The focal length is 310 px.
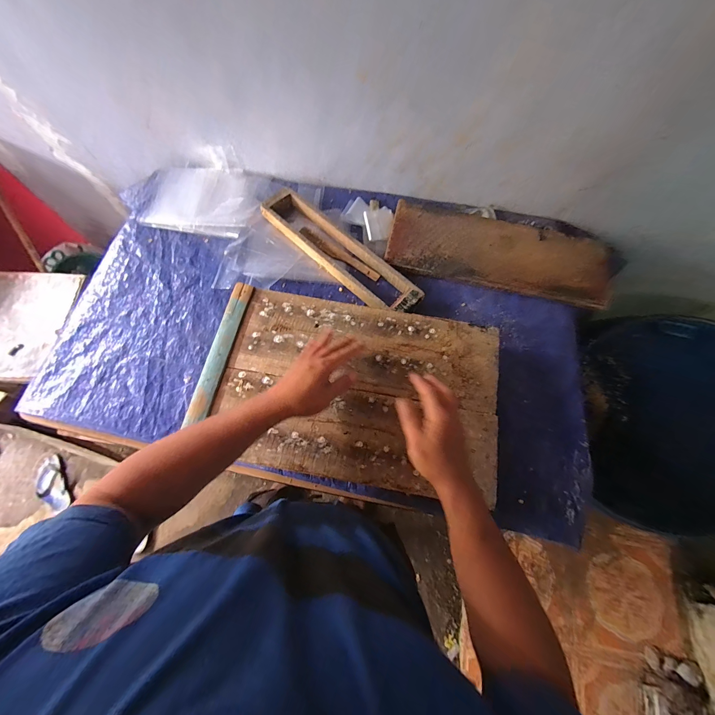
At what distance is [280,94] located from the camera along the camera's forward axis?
632 mm

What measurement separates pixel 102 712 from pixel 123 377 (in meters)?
0.573

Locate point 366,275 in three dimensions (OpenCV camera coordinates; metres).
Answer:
(0.020, -0.185, 0.687)

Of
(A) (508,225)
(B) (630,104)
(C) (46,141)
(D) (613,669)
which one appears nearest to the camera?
(B) (630,104)

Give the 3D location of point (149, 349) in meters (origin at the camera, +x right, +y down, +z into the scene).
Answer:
(-0.421, -0.017, 0.617)

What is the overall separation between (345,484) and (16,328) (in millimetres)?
911

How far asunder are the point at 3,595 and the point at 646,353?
1643 mm

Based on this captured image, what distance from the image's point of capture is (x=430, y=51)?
0.539 m

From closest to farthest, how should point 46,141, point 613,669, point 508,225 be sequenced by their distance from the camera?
point 508,225 → point 46,141 → point 613,669

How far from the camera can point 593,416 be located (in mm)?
1319

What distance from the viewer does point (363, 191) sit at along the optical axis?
0.774m

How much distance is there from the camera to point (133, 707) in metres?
0.150

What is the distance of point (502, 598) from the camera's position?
0.335m

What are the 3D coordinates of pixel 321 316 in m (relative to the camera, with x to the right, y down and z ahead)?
(-0.068, -0.077, 0.576)

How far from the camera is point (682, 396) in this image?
1.006m

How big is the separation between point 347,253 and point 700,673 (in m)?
1.748

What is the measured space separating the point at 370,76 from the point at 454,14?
0.519 feet

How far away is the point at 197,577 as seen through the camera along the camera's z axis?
9.24 inches

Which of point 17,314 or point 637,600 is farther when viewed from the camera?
point 637,600

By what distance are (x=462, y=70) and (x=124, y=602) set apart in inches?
33.64

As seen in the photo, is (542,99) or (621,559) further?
(621,559)

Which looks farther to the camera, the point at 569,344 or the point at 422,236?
the point at 422,236

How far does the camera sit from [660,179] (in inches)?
25.92
